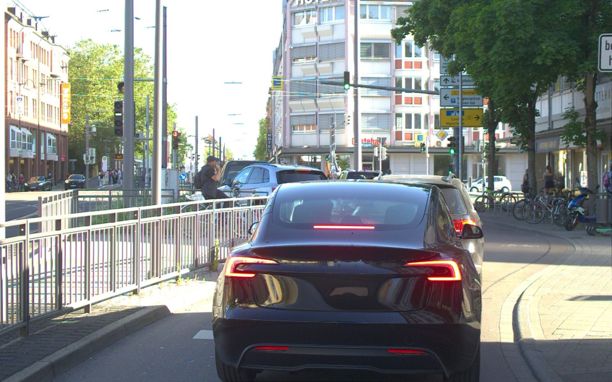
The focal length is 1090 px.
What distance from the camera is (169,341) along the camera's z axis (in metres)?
9.63

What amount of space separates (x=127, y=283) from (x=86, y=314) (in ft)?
2.80

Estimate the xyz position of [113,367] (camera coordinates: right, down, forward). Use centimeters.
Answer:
(-147, 138, 841)

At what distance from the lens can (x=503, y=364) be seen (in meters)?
8.77

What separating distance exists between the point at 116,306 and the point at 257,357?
14.6ft

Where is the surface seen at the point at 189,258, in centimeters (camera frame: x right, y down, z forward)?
(-139, 87, 1322)

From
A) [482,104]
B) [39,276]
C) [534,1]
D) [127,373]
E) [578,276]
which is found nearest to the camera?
[127,373]

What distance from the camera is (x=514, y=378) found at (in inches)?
323

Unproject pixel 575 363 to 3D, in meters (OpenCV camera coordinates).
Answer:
(2.16, 1.39, 8.69)

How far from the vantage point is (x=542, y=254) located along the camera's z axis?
64.6 feet

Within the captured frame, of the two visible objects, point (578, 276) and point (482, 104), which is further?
point (482, 104)

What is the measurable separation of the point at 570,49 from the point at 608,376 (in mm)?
20521

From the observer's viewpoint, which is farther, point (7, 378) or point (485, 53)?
point (485, 53)

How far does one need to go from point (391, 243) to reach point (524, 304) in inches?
244

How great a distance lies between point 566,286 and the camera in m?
14.5

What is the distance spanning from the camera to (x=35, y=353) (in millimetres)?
8342

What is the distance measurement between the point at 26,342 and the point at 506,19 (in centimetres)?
2146

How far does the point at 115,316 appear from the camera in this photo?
1042 centimetres

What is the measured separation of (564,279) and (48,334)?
8.43m

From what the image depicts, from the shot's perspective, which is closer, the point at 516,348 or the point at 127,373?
the point at 127,373

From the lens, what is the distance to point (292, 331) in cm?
682

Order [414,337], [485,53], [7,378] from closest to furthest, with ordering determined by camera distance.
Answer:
[414,337]
[7,378]
[485,53]

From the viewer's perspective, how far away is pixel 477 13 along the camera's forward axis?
30.2 meters
